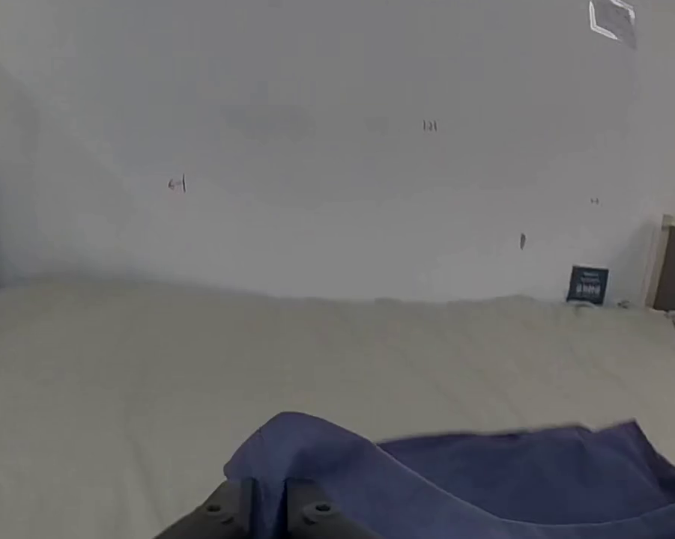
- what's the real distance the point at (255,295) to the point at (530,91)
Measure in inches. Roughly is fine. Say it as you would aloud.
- Thirty-eight inches
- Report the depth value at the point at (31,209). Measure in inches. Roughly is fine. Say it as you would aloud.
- Thirty-seven inches
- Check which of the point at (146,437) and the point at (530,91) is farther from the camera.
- The point at (530,91)
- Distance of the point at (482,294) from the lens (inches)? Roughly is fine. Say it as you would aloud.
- Forty-eight inches
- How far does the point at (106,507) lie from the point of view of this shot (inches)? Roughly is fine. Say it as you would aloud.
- Twelve inches
